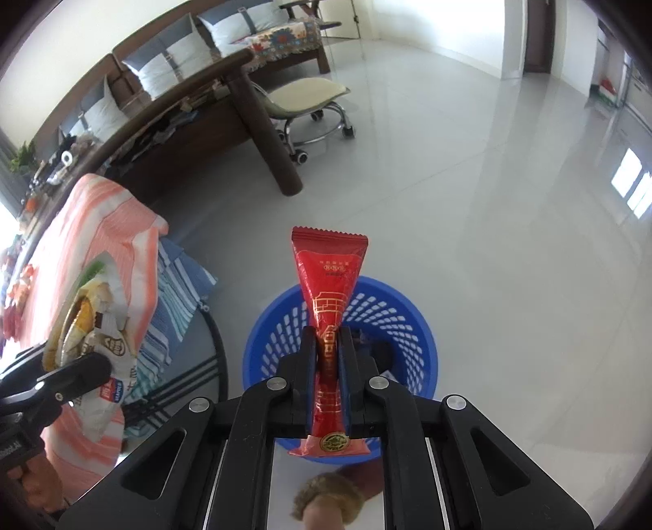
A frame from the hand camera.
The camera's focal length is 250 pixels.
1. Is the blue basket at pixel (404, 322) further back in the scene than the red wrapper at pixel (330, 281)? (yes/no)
Yes.
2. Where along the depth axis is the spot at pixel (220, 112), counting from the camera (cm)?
Looks like 70.5 centimeters.
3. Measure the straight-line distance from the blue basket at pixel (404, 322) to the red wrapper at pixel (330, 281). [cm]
It's about 25.2 centimeters.
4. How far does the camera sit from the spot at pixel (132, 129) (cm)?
About 38.2 centimeters.
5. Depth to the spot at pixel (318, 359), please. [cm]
Its depth is about 10.7 centimeters.
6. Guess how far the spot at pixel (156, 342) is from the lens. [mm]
Looks like 363 millimeters.
